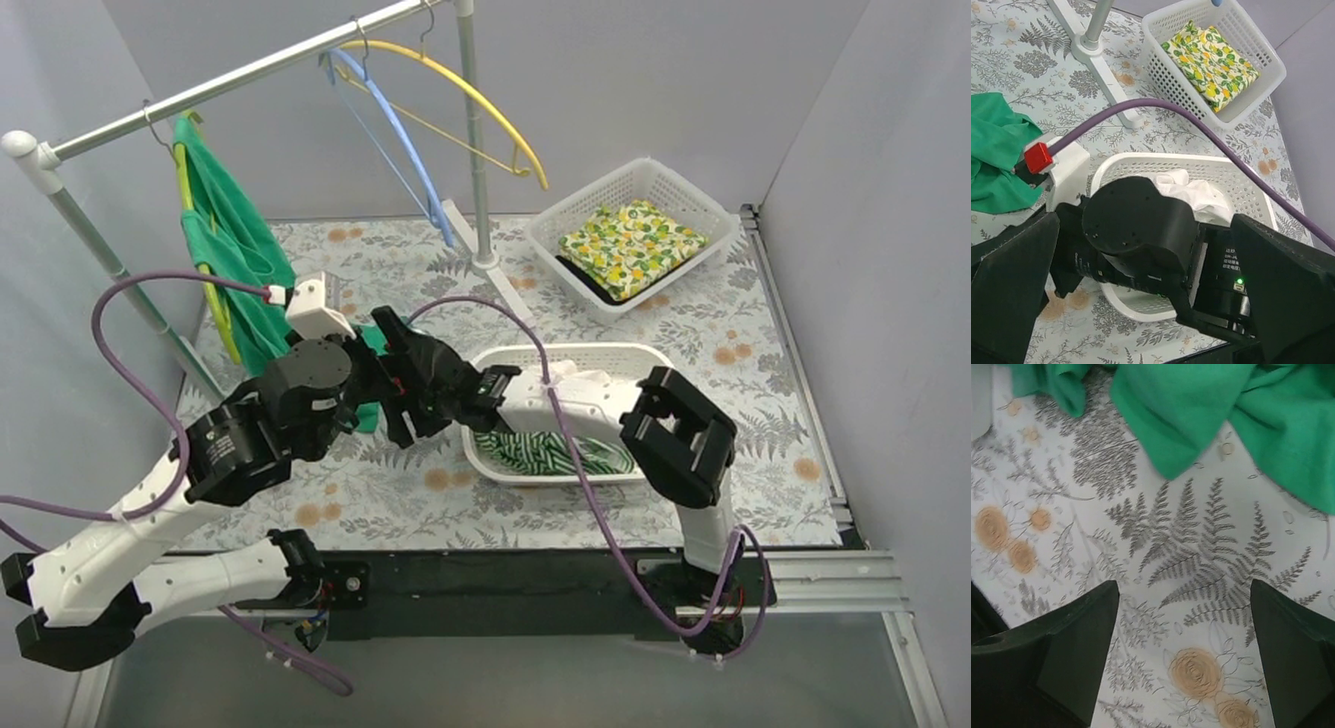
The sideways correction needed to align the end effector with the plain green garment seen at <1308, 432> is 0.066 m right.
